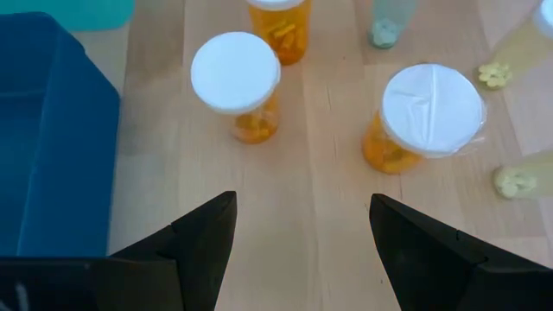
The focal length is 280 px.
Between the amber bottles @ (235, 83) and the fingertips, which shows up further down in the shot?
the fingertips
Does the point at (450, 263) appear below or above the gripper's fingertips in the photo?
below
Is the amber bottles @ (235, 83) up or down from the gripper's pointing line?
up
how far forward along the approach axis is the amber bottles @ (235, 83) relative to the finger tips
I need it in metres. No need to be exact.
0.05 metres
